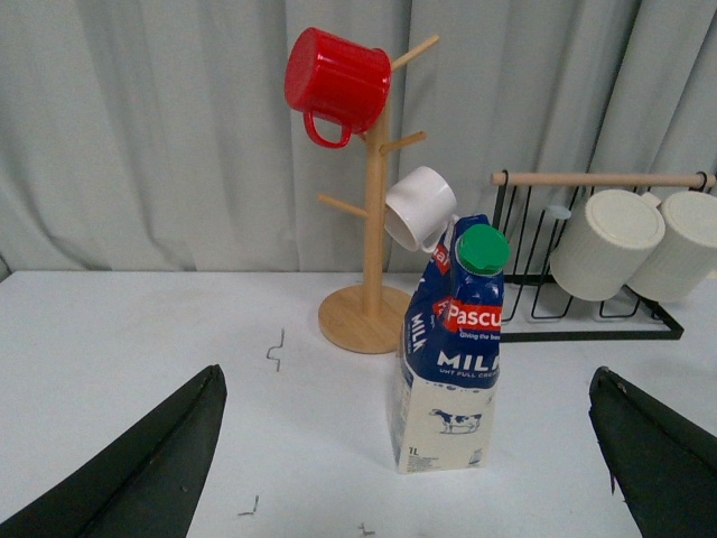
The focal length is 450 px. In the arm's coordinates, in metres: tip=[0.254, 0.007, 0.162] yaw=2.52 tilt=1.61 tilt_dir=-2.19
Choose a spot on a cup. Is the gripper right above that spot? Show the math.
Cup: at (337, 79)
Where the gripper would land: below the image
Error right in the image ~ -0.025 m
Error up in the image ~ 0.311 m
Image right, in the arm's axes = (cos(yaw), sin(yaw)) = (cos(2.52), sin(2.52)) = (-0.813, 0.582)
Image up, in the arm's axes = (-sin(yaw), cos(yaw)) = (-0.582, -0.813)
Move = error right * image right + error up * image up = -0.025 * (-0.813, 0.582) + 0.311 * (-0.582, -0.813) = (-0.161, -0.267) m
Goal = tip + move = (0.254, 0.007) + (-0.161, -0.267) = (0.093, -0.260) m
Length of the move = sqrt((-0.161)**2 + (-0.267)**2) = 0.312 m
Lined up (within 0.02 m)? 0.312 >= 0.02, so no
